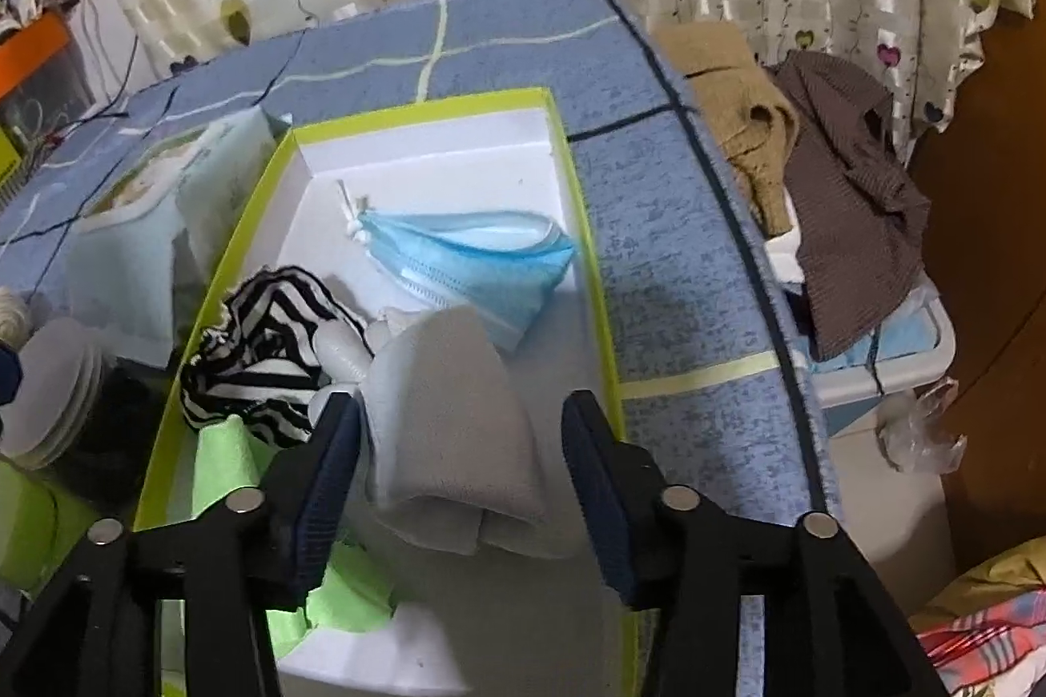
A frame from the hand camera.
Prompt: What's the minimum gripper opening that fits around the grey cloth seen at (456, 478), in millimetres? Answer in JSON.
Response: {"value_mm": 38}

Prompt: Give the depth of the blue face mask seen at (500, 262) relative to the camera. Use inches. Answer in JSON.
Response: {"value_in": 7.1}

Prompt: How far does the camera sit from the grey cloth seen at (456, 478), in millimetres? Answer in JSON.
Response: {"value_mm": 102}

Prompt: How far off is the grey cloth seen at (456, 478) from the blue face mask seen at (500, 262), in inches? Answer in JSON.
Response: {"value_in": 3.7}

